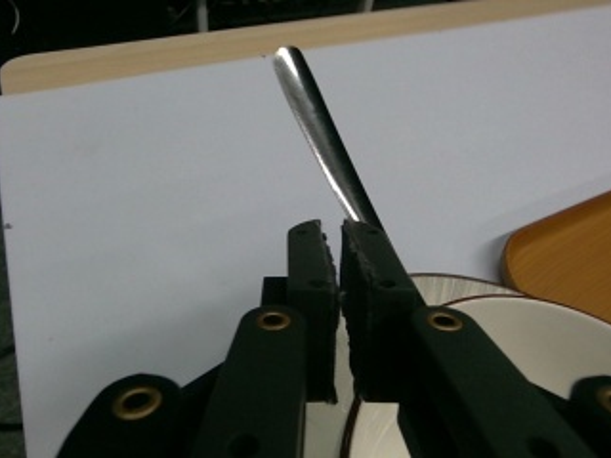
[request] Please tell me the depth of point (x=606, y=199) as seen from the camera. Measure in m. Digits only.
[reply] 0.267
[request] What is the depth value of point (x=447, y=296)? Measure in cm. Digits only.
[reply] 17.9
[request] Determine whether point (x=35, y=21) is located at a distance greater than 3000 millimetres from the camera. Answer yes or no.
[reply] No.
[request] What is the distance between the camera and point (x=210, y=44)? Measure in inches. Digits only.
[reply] 14.9
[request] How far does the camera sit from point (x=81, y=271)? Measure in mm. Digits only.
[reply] 197
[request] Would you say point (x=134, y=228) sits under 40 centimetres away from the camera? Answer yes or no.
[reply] Yes.
